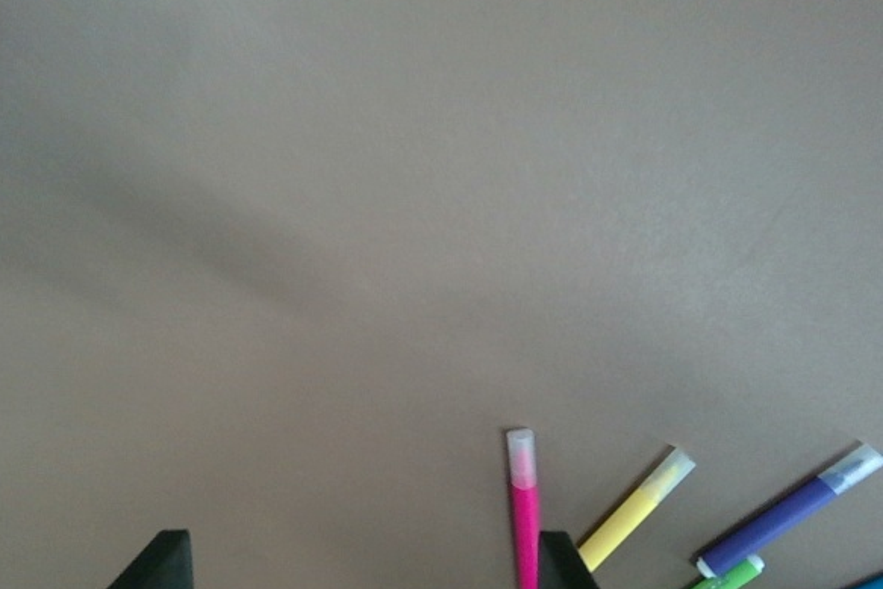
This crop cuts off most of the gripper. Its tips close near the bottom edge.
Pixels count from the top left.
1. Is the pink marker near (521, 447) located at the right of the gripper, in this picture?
Yes
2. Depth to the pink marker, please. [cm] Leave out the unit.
36.1
